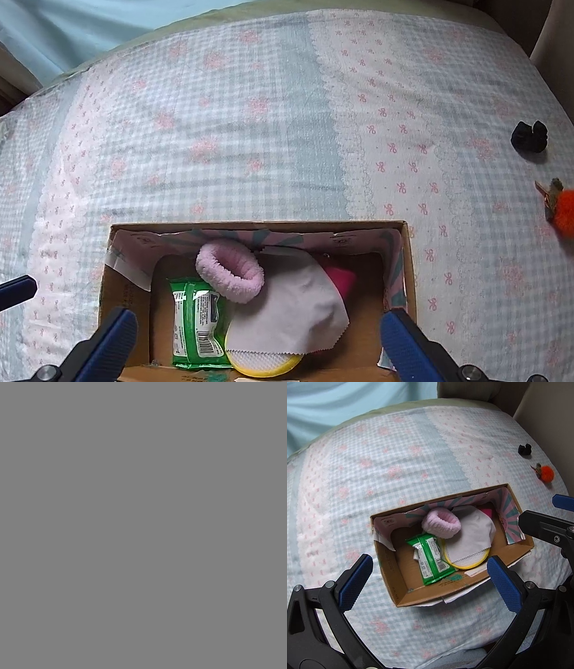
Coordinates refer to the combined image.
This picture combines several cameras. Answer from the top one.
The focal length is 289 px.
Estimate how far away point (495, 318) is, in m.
0.258
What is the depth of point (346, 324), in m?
0.274
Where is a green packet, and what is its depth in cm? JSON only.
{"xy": [197, 324], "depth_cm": 30.1}
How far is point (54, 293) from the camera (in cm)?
41.5
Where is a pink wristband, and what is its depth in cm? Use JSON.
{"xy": [231, 270], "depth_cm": 29.9}
